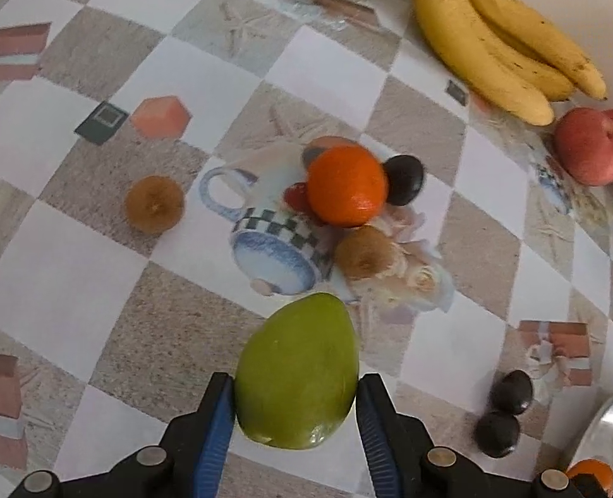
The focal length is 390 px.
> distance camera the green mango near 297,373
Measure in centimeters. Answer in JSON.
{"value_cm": 10.4}
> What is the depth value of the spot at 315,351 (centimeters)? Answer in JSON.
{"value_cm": 10.8}
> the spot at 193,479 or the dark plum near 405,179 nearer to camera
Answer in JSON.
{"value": "spot at 193,479"}
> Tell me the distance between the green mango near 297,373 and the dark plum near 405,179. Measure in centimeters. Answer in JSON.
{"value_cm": 12.9}
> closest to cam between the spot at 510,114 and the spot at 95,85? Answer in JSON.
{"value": "spot at 95,85"}
